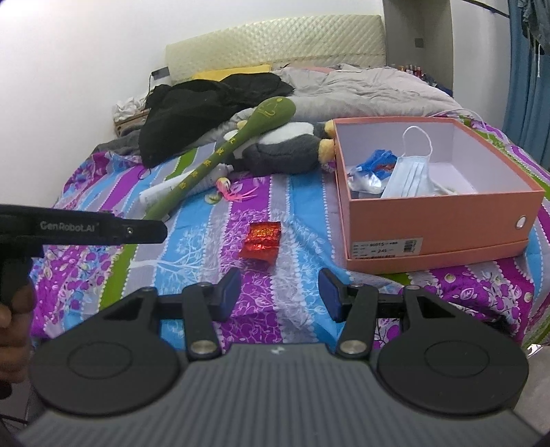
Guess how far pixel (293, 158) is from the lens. 20.3 inches
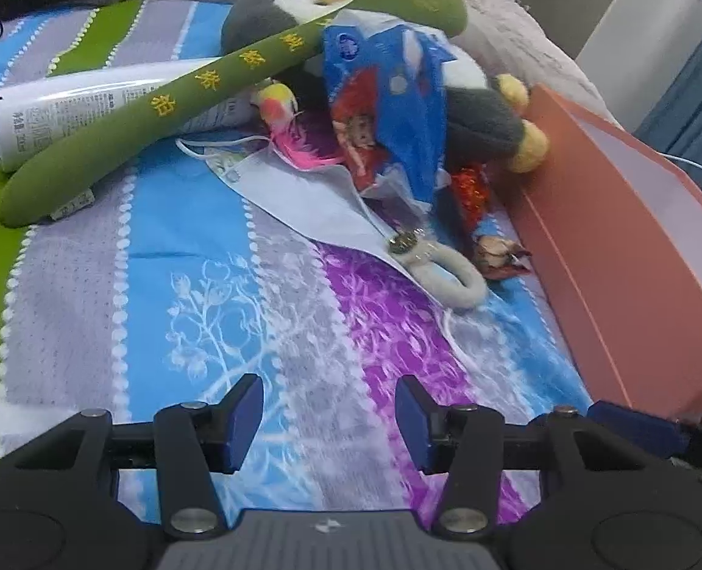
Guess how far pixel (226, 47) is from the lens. 14.6 inches
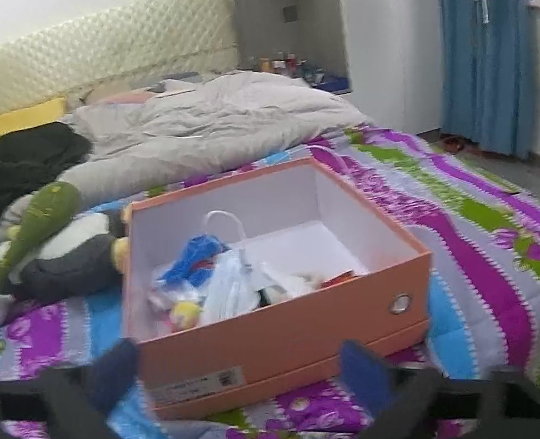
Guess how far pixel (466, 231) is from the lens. 24.3 inches
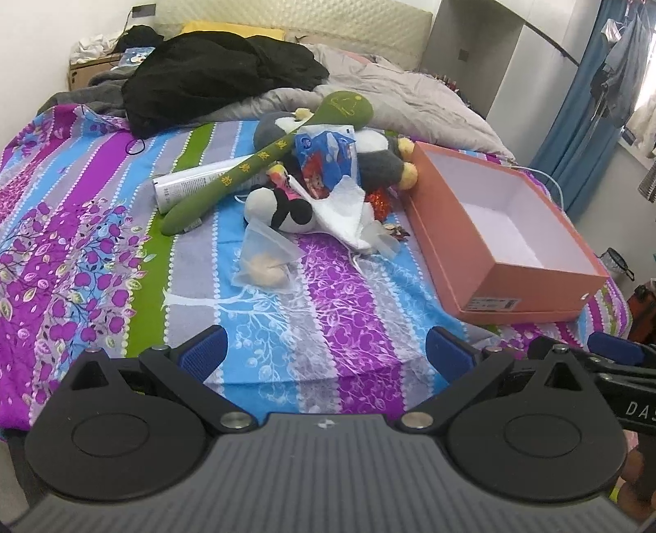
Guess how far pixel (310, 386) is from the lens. 11.8 inches
